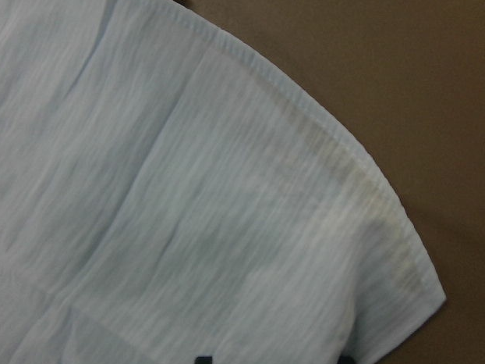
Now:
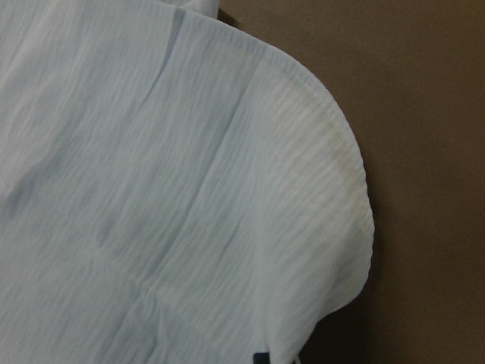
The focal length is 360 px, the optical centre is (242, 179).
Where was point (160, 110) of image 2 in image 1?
[90, 95]
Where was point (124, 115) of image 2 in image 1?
[49, 100]
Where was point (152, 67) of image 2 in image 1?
[85, 46]
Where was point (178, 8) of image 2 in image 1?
out of view
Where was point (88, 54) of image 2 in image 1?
[16, 29]
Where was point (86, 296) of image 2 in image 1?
out of view
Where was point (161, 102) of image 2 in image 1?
[92, 86]
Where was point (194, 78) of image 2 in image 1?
[131, 59]
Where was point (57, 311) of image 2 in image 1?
out of view
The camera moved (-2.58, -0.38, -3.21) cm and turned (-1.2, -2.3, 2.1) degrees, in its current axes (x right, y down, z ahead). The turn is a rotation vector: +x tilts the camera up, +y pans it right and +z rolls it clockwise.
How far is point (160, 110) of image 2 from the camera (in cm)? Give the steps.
In image 1: (90, 95)
Lens distortion: small
Corrected for the turn = (90, 95) rotated by (1.2, 2.3, -2.1) degrees = (103, 94)
Shift in x = 103 - 160 = -57 px
Pixels from centre = 103 - 242 = -139 px
Depth = (focal length * move right - pixels from centre * move ahead) / shift = (360 * (-2.58) - (-139) * (-3.21)) / (-57) = (-928.8 - 446.19) / (-57) = -1374.99 / (-57) = 24.1 cm
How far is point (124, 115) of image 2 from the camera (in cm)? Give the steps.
In image 1: (49, 100)
Lens distortion: small
Corrected for the turn = (49, 100) rotated by (1.2, 2.3, -2.1) degrees = (64, 101)
Shift in x = 64 - 124 = -60 px
Pixels from centre = 64 - 242 = -178 px
Depth = (focal length * move right - pixels from centre * move ahead) / shift = (360 * (-2.58) - (-178) * (-3.21)) / (-60) = (-928.8 - 571.38) / (-60) = -1500.18 / (-60) = 25.0 cm
